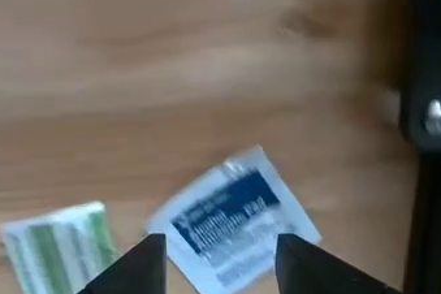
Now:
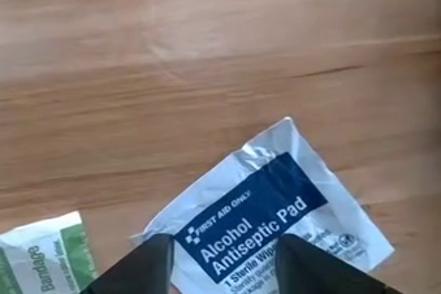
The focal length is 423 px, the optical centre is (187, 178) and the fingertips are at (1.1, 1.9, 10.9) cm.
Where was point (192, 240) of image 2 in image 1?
[183, 224]
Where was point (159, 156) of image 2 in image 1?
[164, 166]
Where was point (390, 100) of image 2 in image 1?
[328, 132]
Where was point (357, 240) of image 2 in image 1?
[296, 229]
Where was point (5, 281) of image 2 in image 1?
[51, 249]
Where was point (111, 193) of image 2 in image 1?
[128, 189]
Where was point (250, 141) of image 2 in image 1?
[230, 158]
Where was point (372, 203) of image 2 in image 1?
[317, 206]
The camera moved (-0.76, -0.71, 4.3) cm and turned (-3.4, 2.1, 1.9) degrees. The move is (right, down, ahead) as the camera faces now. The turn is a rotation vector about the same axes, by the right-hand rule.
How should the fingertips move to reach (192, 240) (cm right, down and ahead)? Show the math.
In image 1: (183, 224)
Lens distortion: small
With the camera's turn undone = (183, 224) rotated by (3.4, -2.1, -1.9) degrees = (169, 199)
Shift in y = 199 - 240 = -41 px
Pixels from centre = 199 - 178 = 21 px
Depth = (focal length * move down - pixels from centre * move ahead) / shift = (423 * (-0.71) - 21 * 4.3) / (-41) = (-300.33 - 90.3) / (-41) = -390.63 / (-41) = 9.5 cm
Right of the camera = (x - centre x) * depth / focal length = (192 - 187) * 9.5 / 423 = 0.1 cm
Down from the camera = (y - centre y) * depth / focal length = (240 - 178) * 9.5 / 423 = 1.4 cm
From the fingertips = (right, down, depth) - fingertips = (0.1, 1.4, 9.5) - (1.1, 1.9, 10.9) = (-1.0, -0.5, -1.4) cm
Between the fingers? yes
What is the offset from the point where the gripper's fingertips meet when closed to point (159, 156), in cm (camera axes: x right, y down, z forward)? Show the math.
In image 1: (164, 166)
Lens distortion: small
With the camera's turn undone = (164, 166) rotated by (3.4, -2.1, -1.9) degrees = (147, 142)
Shift in y = 142 - 156 = -14 px
Pixels from centre = 142 - 178 = -36 px
Depth = (focal length * move down - pixels from centre * move ahead) / shift = (423 * (-0.71) - (-36) * 4.3) / (-14) = (-300.33 - (-154.8)) / (-14) = -145.53 / (-14) = 10.4 cm
Right of the camera = (x - centre x) * depth / focal length = (159 - 187) * 10.4 / 423 = -0.7 cm
Down from the camera = (y - centre y) * depth / focal length = (156 - 178) * 10.4 / 423 = -0.5 cm
From the fingertips = (right, down, depth) - fingertips = (-0.7, -0.5, 10.4) - (1.1, 1.9, 10.9) = (-1.8, -2.4, -0.5) cm
Between the fingers? no
